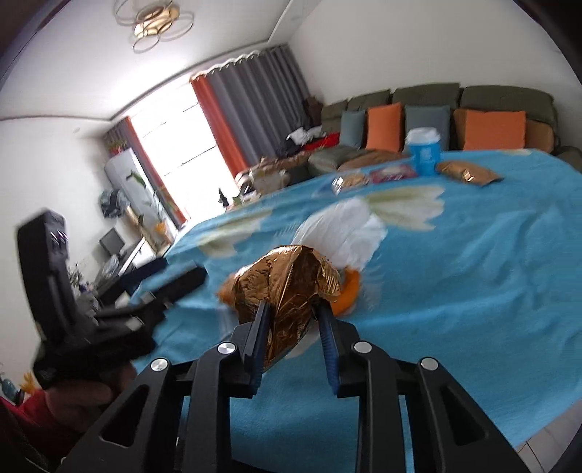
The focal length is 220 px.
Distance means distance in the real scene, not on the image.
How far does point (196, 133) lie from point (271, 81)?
158.8cm

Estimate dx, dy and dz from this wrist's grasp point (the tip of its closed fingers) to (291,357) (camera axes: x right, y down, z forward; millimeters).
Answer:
(-3, 45, 30)

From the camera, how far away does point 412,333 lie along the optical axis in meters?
0.135

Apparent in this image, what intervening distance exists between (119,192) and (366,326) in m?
3.659

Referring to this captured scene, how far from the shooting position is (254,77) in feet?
9.615

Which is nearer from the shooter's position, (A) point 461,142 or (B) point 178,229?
(A) point 461,142

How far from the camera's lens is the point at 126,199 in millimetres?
2605

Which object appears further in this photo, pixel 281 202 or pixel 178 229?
pixel 178 229

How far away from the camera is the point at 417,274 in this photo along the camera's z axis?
17.6 cm

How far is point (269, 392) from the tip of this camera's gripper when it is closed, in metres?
0.068

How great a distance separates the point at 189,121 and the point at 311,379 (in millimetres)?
4202

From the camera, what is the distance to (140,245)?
2.514 meters

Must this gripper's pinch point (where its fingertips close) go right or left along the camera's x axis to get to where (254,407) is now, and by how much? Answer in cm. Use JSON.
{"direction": "left", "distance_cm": 2.9}

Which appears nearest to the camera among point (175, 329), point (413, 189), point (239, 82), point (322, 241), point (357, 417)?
point (357, 417)

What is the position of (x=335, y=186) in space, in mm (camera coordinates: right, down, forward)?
(78, -122, 393)

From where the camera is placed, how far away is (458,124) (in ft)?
3.050

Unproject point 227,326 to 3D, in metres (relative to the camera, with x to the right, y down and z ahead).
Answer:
(-0.066, 0.074, 0.210)

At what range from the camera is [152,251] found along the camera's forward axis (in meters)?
2.843

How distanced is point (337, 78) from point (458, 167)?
3.051 meters

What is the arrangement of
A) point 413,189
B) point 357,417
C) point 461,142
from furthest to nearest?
1. point 461,142
2. point 413,189
3. point 357,417

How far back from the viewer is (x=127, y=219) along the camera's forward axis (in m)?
2.790

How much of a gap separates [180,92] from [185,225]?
96.61 inches

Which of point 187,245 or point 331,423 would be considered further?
point 187,245

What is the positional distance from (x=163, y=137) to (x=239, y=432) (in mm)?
4303

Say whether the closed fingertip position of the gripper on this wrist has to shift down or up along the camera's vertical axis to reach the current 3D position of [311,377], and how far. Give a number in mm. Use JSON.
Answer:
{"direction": "down", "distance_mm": 51}

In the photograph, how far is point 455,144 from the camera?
1023 millimetres

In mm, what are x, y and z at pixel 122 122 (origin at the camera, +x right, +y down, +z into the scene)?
(-2952, -2249, 2518)
